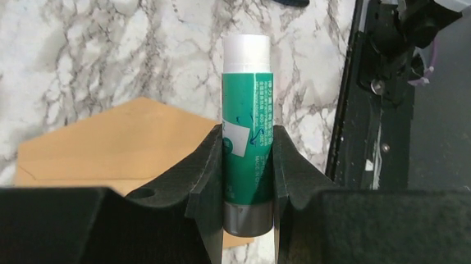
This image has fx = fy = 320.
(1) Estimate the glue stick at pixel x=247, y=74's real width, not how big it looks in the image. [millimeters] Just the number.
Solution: 18
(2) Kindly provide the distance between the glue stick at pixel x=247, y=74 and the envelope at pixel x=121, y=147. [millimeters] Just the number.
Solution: 271
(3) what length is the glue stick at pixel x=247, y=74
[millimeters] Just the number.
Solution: 73
